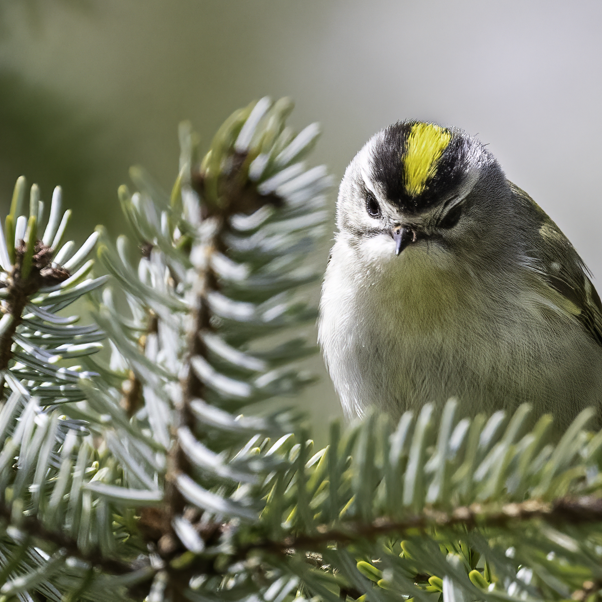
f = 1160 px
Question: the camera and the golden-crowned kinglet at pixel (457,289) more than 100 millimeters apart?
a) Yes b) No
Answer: a

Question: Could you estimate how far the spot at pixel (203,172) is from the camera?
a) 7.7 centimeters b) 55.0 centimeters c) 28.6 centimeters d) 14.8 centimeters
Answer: a

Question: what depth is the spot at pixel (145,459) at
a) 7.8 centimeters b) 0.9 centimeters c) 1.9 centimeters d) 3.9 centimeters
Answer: a

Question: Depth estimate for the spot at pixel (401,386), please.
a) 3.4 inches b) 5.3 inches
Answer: b

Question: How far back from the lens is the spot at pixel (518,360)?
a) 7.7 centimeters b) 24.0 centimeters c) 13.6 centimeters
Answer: c

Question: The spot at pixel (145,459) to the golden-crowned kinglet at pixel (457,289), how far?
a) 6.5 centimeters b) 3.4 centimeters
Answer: a

